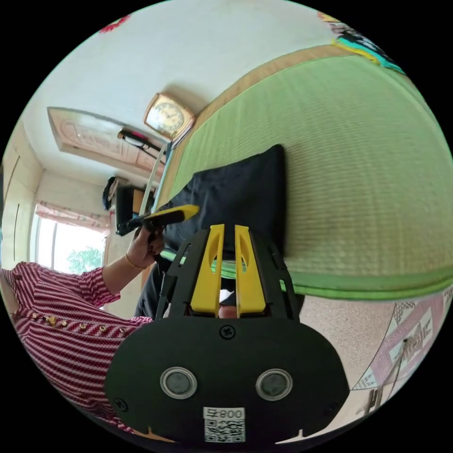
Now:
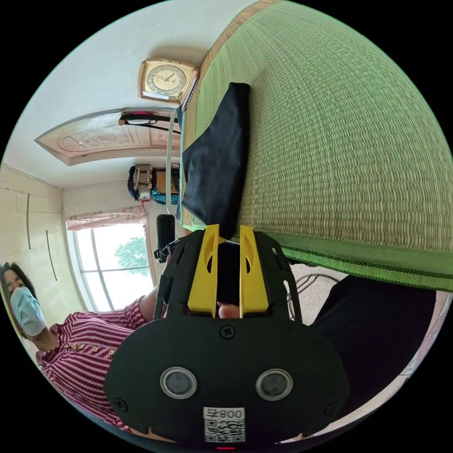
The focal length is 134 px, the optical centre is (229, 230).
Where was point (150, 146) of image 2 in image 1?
[134, 164]
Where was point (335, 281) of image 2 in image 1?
hidden
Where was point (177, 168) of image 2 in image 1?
[153, 192]
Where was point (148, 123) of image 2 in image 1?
[141, 146]
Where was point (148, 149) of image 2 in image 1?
[131, 166]
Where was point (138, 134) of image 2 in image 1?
[129, 150]
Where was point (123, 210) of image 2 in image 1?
[90, 215]
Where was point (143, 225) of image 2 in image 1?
[105, 236]
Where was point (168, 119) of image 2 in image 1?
[159, 149]
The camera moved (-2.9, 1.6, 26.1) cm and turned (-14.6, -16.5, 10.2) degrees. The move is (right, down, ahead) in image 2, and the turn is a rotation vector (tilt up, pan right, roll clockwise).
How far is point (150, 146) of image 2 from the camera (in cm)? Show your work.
Same point in image 1: (134, 164)
Lens distortion: too large to triangulate
Estimated depth ≈ 202.0 cm
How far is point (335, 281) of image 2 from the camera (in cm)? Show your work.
Same point in image 1: hidden, so can't triangulate
Estimated depth ≈ 73.1 cm
